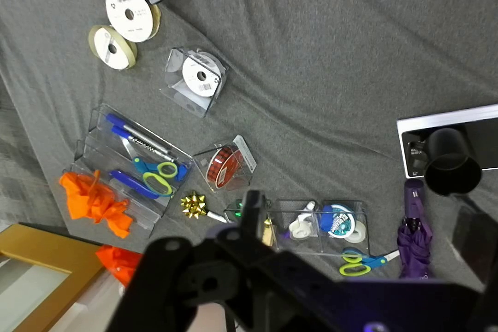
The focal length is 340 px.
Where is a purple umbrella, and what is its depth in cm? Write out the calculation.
Pixel: (415, 233)
Endpoints: (398, 227), (430, 229)
Span in the image = √((430 − 398)² + (229 − 227)²) = 32 px
Physical span ≈ 6.5 cm
Distance = focal length × physical span ÷ span in the image = 340 × 6.5 ÷ 32 = 69.1 cm
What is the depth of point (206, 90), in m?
0.685
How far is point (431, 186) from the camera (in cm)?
56.9
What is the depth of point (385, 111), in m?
0.635
